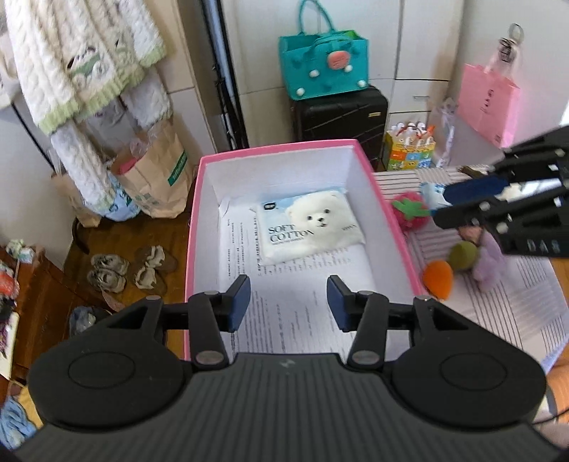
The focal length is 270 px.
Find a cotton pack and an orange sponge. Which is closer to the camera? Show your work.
Cotton pack: at (297, 226), depth ~ 34.4 cm
Orange sponge: at (437, 275), depth ~ 27.8 cm
Compare the depths: 27.8 < 34.4
Closer to the camera: orange sponge
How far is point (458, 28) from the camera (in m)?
0.748
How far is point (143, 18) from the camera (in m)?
0.580
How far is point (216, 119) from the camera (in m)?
1.202
